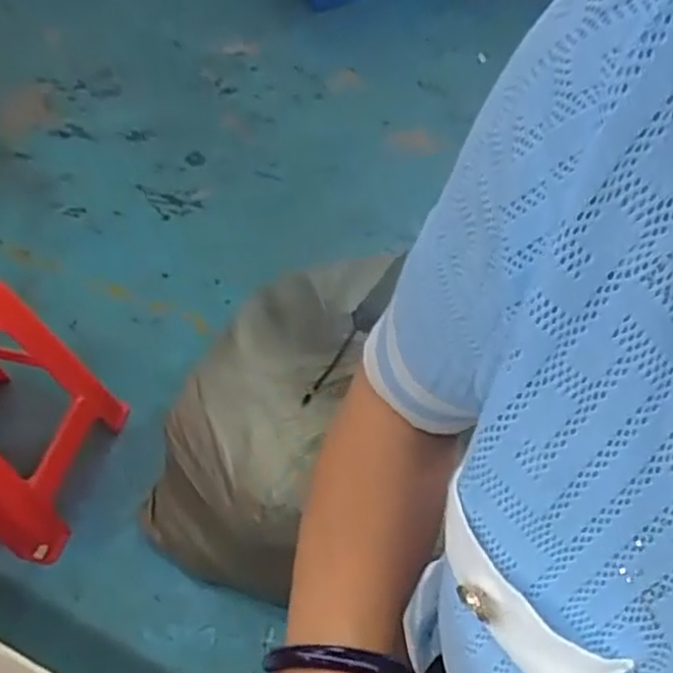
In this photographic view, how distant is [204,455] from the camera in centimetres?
119.7

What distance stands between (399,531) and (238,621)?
100.1 cm

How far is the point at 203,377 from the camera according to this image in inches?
50.71

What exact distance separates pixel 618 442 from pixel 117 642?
1.209 m

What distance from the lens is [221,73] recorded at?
2.133 metres

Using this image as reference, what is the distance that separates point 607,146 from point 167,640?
1.243 m

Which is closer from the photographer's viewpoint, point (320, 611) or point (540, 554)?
point (540, 554)

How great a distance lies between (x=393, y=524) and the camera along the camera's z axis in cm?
37.2

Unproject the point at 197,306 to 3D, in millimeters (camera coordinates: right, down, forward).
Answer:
(-307, -57, 1698)

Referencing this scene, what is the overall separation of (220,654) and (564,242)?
120.3cm

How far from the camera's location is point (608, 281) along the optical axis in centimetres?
21.2

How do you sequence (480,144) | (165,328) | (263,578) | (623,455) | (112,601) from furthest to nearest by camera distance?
1. (165,328)
2. (112,601)
3. (263,578)
4. (480,144)
5. (623,455)

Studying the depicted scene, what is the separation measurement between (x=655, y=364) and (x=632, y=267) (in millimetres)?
29

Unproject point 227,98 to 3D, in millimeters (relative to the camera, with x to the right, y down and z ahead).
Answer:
(-287, -622, 2099)

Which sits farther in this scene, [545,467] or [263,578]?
[263,578]

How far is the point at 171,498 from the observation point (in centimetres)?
133.7

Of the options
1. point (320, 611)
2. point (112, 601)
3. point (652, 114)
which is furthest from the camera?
point (112, 601)

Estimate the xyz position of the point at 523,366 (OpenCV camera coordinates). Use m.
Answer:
(0.057, 0.010, 0.225)

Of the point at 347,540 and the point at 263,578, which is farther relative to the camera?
the point at 263,578

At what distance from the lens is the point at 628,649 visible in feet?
0.769

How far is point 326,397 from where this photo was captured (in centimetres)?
130.5

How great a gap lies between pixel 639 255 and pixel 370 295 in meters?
1.119

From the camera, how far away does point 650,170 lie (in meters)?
0.200
